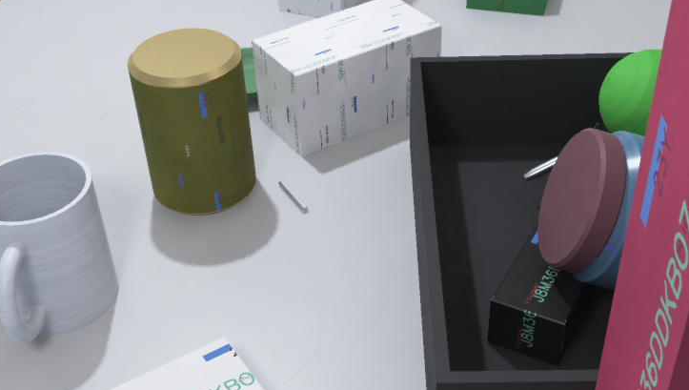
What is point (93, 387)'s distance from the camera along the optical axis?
526 millimetres

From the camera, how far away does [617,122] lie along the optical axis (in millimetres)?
599

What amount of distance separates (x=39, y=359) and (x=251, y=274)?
0.137m

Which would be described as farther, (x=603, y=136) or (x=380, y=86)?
(x=380, y=86)

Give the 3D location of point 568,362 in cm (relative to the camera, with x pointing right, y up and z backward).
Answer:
(12.7, -9.5, -52.4)

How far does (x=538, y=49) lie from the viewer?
81.5 centimetres

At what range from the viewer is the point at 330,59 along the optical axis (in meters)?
0.671

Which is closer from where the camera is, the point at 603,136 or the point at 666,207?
the point at 666,207

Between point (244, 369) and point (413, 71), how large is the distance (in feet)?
0.834

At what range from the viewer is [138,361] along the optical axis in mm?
541

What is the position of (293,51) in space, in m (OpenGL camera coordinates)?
(-0.037, 0.105, -0.683)

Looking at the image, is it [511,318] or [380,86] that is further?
[380,86]

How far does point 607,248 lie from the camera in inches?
18.97

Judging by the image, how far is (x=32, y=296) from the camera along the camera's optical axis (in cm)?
54.0

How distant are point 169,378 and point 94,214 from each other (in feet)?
0.369

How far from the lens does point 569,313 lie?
0.507 m

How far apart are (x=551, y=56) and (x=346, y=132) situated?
0.162 metres
